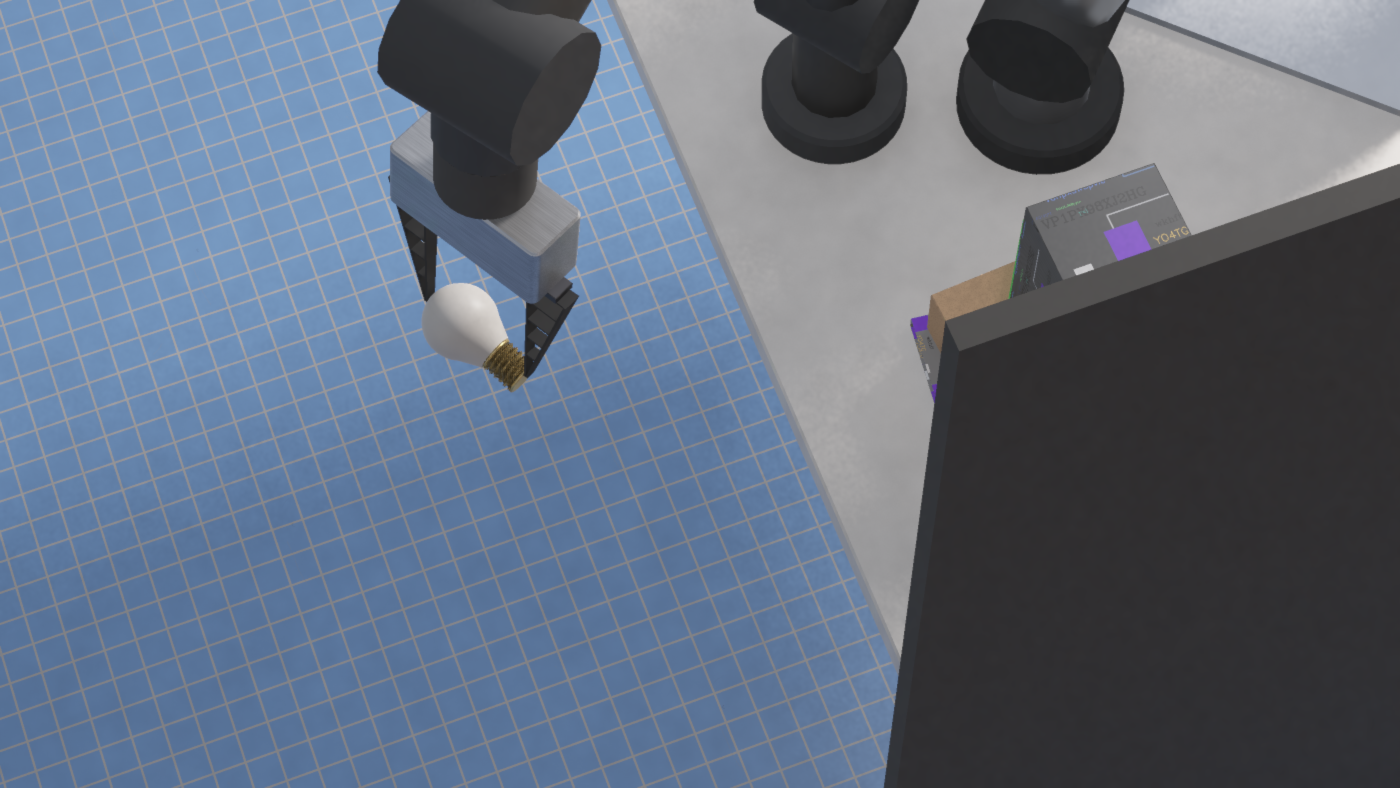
Which is nearer to the camera, would you say: the bulb located at (x=472, y=332) or pixel (x=13, y=775)?
That's the bulb located at (x=472, y=332).
Would you say pixel (x=828, y=149) lies more than 1.1 meters from where the camera is?
yes
What distance separates pixel (x=1110, y=70) from the camera?
Roughly 2.38 meters.
What is the distance between the camera and pixel (x=849, y=505)?
2.26 meters from the camera.
